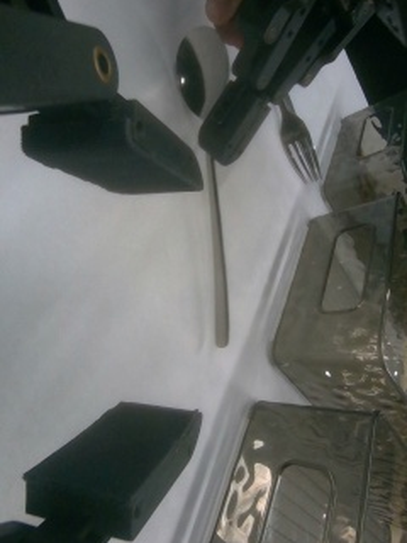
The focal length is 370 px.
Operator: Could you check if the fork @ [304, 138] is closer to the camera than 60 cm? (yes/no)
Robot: yes
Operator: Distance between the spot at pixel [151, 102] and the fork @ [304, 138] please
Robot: Close to 16.6 cm.
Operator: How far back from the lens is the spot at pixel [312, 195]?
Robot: That's 35.0 cm.
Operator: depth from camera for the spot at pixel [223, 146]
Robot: Looks like 20.3 cm.
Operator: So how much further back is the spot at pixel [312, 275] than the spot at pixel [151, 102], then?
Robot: by 7.0 cm
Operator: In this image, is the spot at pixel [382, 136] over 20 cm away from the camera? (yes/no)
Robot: yes
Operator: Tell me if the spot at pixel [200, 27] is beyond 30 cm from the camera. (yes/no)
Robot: no
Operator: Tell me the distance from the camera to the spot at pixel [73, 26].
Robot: Somewhere near 5.8 cm.
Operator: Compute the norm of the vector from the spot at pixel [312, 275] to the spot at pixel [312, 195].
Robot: Around 10.3 cm, point to point.
